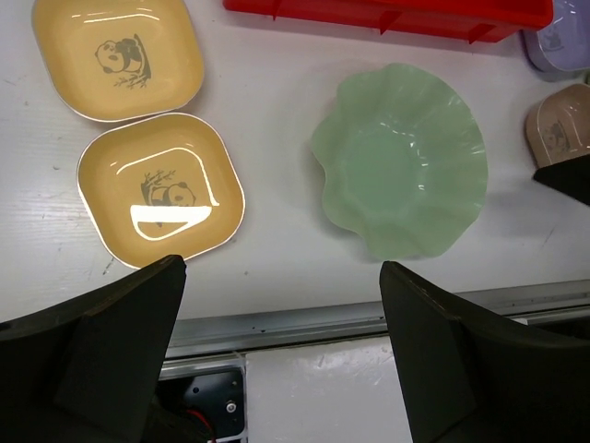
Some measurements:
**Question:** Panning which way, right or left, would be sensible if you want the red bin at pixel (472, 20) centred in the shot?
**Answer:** right

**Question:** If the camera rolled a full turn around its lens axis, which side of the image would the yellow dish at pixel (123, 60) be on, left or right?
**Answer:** left

